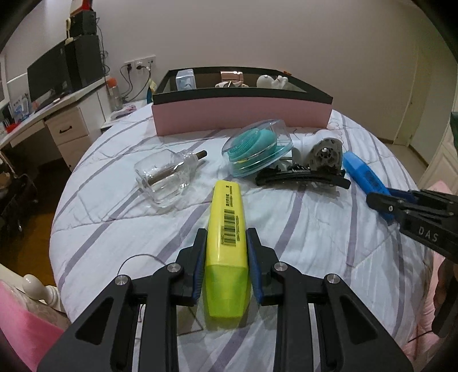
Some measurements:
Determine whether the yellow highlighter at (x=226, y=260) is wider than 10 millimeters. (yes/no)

Yes

